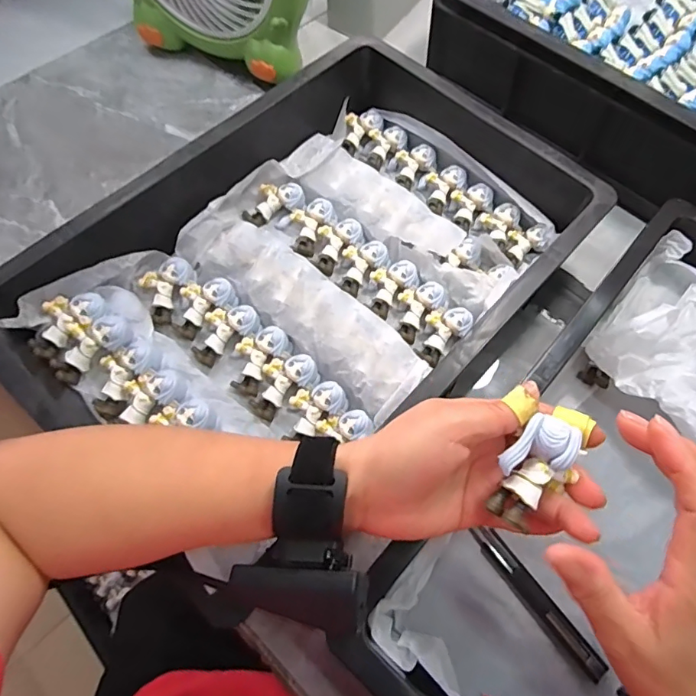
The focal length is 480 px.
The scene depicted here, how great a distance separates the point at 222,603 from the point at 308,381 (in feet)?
0.59

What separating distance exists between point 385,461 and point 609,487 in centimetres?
25.9

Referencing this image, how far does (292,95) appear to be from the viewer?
46.4 centimetres

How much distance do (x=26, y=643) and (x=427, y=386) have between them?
46.49 inches

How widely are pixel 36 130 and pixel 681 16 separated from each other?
77.9cm

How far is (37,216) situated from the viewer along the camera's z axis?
56.9 cm

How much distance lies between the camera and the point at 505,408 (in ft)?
0.82

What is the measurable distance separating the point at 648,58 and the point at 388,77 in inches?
11.24

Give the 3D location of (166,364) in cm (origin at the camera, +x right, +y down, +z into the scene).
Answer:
(-14.7, 1.3, 41.6)

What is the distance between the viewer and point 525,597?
0.35 meters

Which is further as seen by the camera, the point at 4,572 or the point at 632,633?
the point at 4,572

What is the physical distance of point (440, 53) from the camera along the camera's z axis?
57.3 cm

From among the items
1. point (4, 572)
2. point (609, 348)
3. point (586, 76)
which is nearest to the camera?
point (4, 572)

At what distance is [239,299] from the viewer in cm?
46.6

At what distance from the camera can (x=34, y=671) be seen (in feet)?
3.54

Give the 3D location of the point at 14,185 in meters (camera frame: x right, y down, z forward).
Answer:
(-0.379, -0.187, 0.596)

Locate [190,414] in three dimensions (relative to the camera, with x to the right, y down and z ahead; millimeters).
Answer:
(-115, 50, 375)

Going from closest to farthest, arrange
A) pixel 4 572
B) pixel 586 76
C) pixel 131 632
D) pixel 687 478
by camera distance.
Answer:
pixel 687 478 → pixel 4 572 → pixel 586 76 → pixel 131 632

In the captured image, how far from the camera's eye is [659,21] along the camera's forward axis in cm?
51.4

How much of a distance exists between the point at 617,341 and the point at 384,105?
14.20 inches

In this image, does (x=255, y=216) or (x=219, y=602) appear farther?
(x=255, y=216)

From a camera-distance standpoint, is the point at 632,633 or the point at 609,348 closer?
the point at 632,633

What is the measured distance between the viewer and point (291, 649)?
1.183ft
